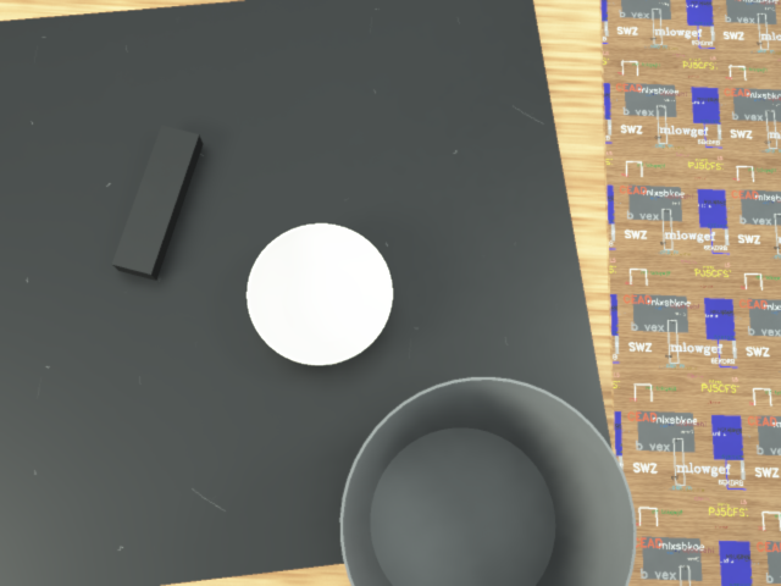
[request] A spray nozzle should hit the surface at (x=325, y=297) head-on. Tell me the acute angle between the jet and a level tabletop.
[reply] 90 degrees
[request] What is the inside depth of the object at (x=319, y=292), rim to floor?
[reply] 3 centimeters
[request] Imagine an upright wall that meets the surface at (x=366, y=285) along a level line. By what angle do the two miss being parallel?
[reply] 51 degrees
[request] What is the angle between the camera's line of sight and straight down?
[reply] 15 degrees
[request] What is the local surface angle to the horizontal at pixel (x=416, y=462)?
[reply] 0 degrees
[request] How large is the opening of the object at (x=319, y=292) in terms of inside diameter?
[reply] 8 centimeters
